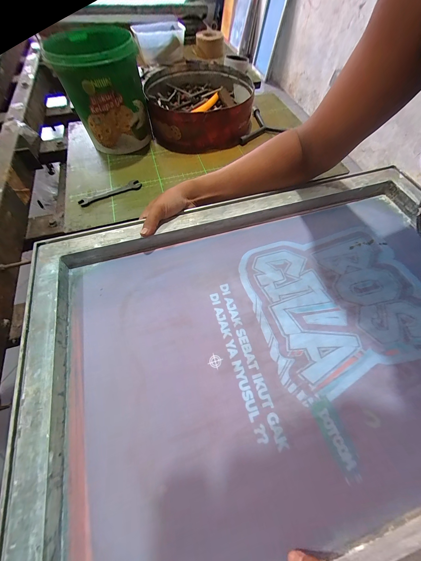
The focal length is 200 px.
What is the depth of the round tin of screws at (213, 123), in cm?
51.8
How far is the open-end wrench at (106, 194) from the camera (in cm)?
41.5
